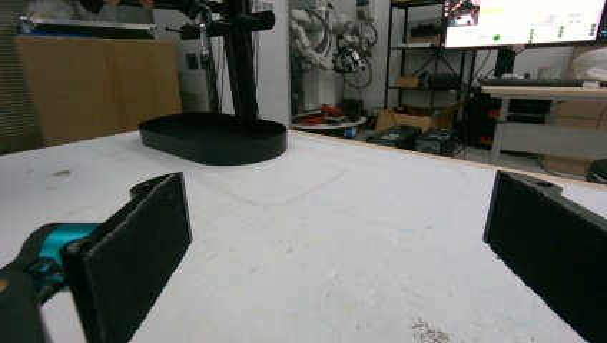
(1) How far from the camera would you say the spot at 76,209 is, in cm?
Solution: 30.5 cm.
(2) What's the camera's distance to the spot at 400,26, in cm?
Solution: 313.3 cm.
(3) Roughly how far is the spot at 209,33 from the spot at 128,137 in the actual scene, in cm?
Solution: 24.7 cm.
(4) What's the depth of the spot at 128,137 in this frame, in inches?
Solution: 22.7 in.
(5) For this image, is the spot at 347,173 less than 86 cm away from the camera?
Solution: Yes.
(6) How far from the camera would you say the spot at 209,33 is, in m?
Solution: 0.510 m.
